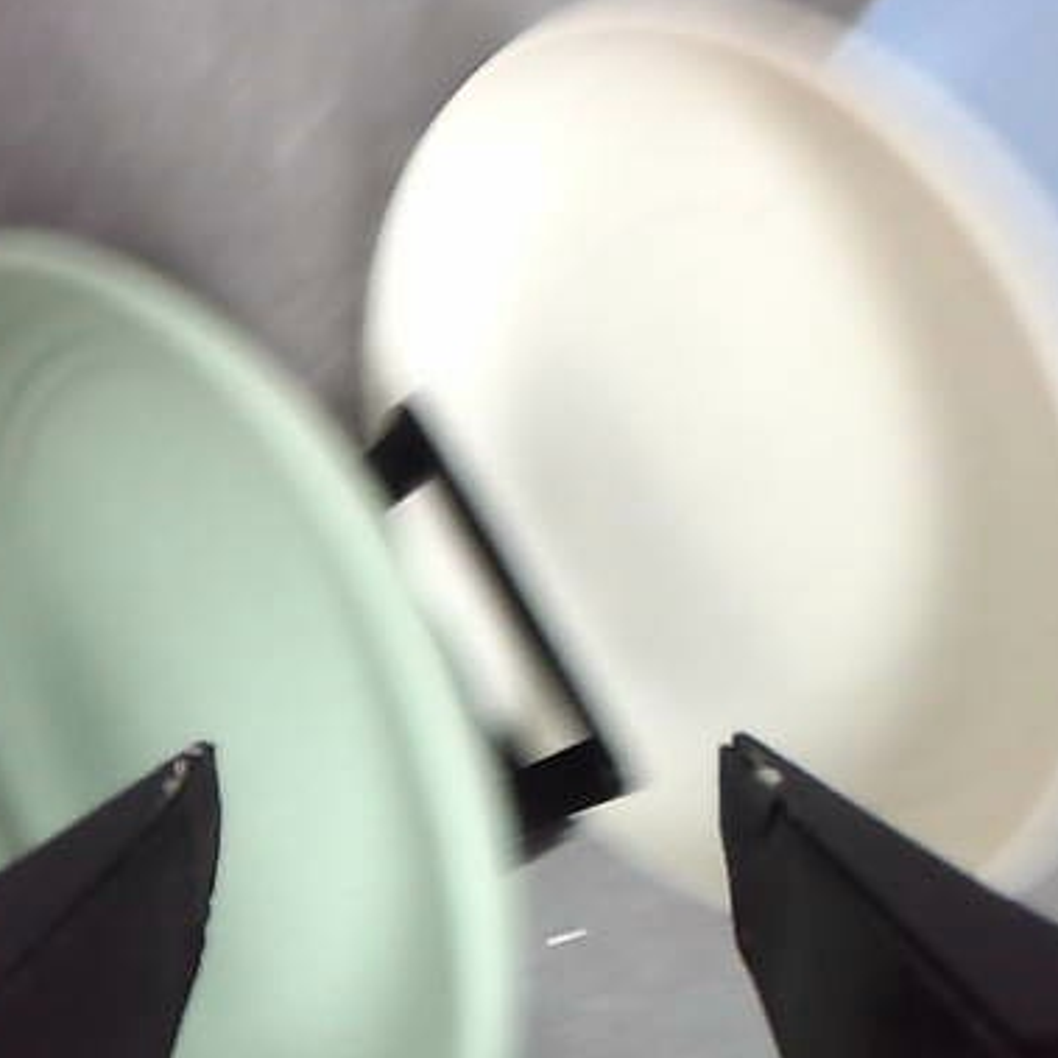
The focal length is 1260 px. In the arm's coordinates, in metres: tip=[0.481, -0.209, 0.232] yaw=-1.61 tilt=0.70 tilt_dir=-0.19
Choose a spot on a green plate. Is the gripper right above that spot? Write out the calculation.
Green plate: pixel (160, 696)
Going straight down, the gripper lands at: (428, 835)
Gap right in the image: about -0.050 m
Gap up in the image: about 0.037 m
Image right, in the arm's axes = (cos(yaw), sin(yaw)) = (cos(-1.61), sin(-1.61)) = (-0.039, -0.999)
Image up, in the arm's axes = (-sin(yaw), cos(yaw)) = (0.999, -0.039)
Move = gap right * image right + gap up * image up = -0.050 * (-0.039, -0.999) + 0.037 * (0.999, -0.039) = (0.039, 0.049) m
New position = tip + move = (0.481, -0.209) + (0.039, 0.049) = (0.520, -0.160) m
Length of the move = sqrt(0.039^2 + 0.049^2) = 0.063 m
Lined up (within 0.02 m)? 0.063 >= 0.02, so no
